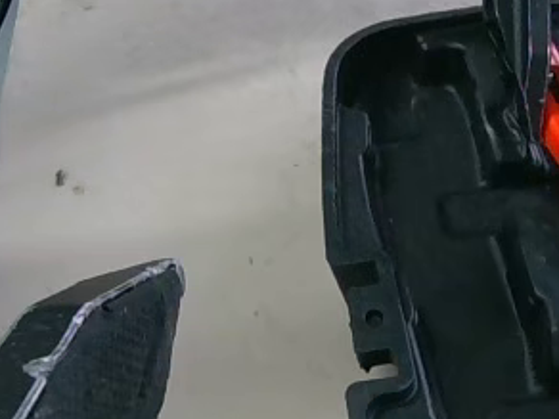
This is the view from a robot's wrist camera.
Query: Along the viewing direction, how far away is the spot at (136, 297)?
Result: 8.9 centimetres
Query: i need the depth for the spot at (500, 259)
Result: 21.2 centimetres
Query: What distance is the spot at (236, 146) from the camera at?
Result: 27.0 centimetres
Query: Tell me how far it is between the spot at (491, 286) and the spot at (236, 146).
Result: 10.6 centimetres
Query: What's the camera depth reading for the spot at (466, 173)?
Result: 23.1 centimetres
